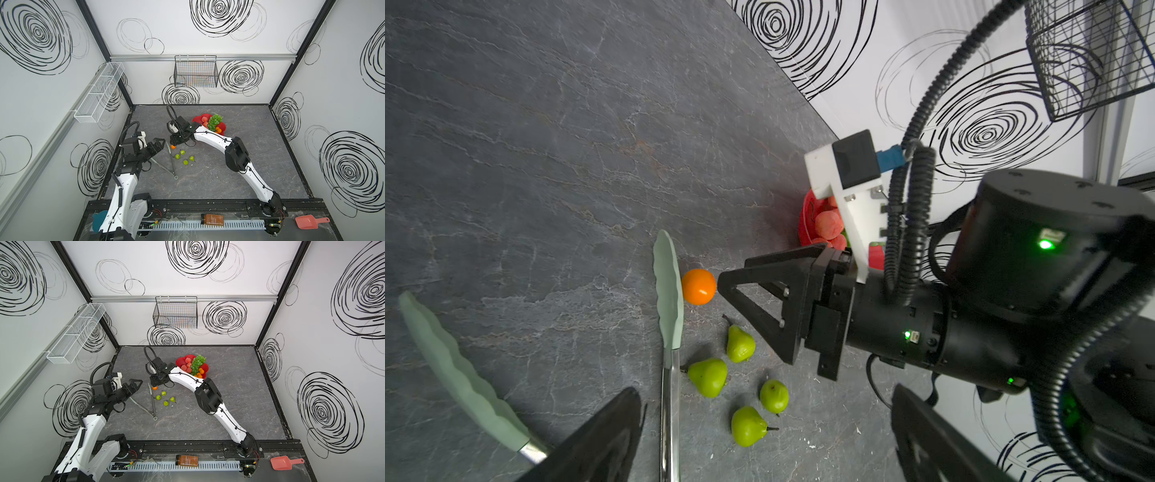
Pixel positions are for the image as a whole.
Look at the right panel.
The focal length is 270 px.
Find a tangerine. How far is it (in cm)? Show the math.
Position in the image: (698, 286)
Opposite edges: (697, 268), (701, 304)
Size in the image = sqrt((701 - 697)**2 + (304 - 268)**2) = 36 px
Physical size ~ 3.1 cm
Depth = focal length * physical size / size in the image = 270 * 3.1 / 36 = 23.2 cm
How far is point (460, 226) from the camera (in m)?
0.165
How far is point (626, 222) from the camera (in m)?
0.236
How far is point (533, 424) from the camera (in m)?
0.171
